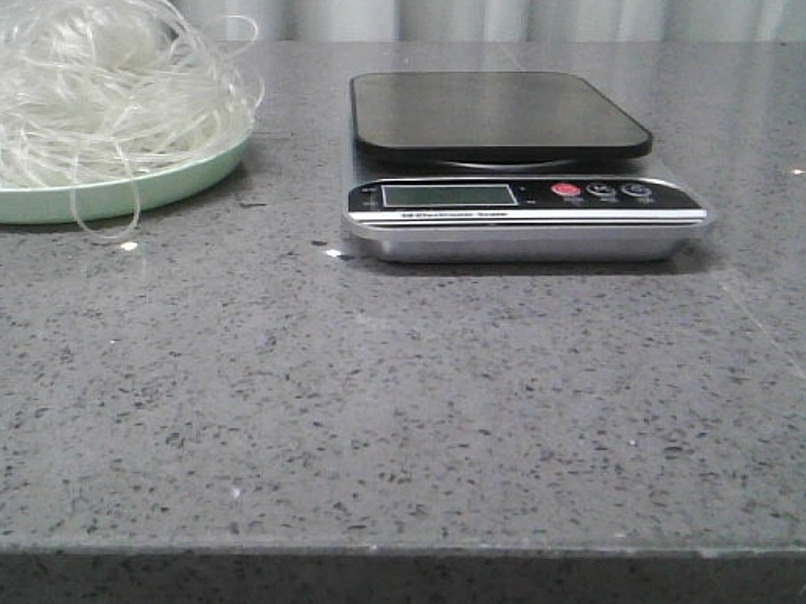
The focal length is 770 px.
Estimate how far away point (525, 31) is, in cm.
80.3
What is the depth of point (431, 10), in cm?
82.8
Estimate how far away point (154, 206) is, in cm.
34.9
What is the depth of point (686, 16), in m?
0.81
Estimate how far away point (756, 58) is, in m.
0.77
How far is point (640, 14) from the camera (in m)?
0.75
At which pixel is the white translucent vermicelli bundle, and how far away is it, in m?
(67, 83), 0.343 m
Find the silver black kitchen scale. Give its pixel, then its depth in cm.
(466, 167), 34.7 cm
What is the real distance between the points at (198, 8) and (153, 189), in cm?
52.8
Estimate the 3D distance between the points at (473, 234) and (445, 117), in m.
0.58
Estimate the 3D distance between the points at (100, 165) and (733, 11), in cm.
72.5
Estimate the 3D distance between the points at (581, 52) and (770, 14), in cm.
18.1
